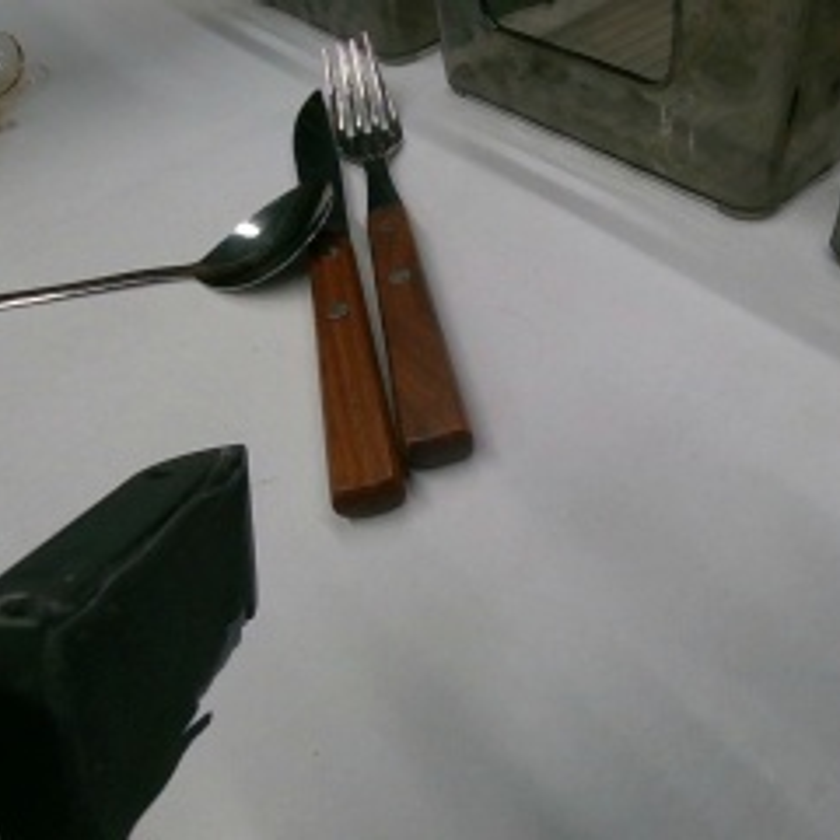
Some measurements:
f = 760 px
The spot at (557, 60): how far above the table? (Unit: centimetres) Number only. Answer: 2.9
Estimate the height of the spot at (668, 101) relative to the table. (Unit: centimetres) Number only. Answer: 2.9
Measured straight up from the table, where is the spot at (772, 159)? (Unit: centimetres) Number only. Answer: 1.9
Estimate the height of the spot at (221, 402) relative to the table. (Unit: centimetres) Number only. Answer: 0.0
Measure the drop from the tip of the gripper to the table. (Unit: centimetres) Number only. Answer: 4.8
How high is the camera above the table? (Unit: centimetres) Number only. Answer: 13.7
